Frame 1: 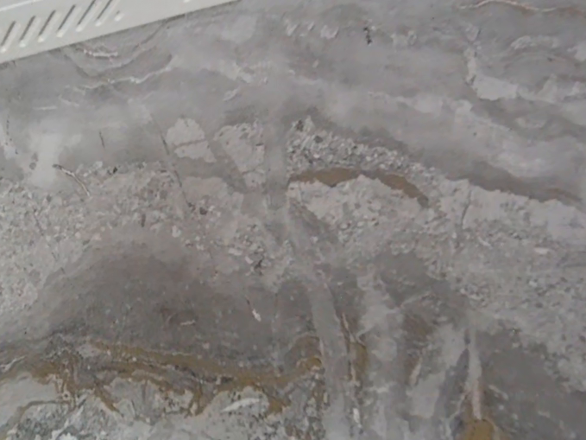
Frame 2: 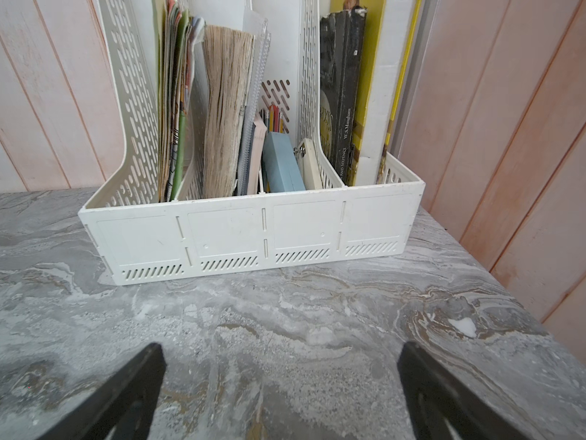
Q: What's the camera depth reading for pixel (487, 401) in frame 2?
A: Approximately 18.6 cm
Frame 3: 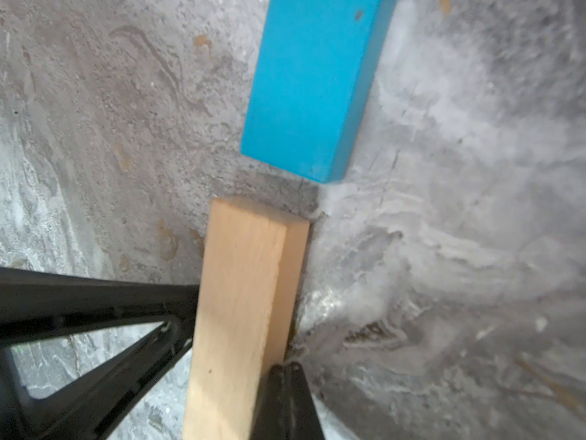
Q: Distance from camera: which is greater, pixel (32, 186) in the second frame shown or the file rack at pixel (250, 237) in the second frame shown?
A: Pixel (32, 186) in the second frame shown
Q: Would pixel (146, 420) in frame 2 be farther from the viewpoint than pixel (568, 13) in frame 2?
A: Nope
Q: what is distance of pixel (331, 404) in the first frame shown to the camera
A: Approximately 17.7 cm
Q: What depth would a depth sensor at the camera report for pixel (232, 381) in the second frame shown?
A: Approximately 19.1 cm
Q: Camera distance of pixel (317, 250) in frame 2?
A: Approximately 26.7 cm
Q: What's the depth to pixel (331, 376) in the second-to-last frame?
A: Approximately 19.6 cm
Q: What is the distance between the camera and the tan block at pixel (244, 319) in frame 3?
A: Approximately 9.0 cm
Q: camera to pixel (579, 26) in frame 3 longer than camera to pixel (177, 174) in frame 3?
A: Nope
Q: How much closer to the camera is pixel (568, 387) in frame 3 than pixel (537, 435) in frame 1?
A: 11.7 cm
